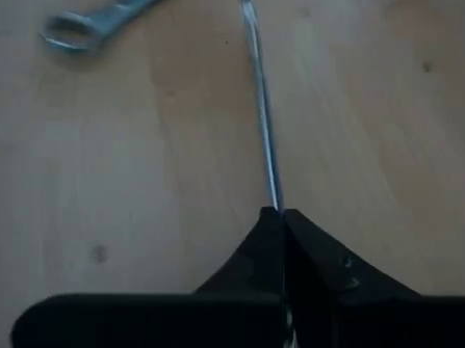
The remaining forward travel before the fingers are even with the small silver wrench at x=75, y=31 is 4 cm.
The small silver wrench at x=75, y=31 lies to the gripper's left.
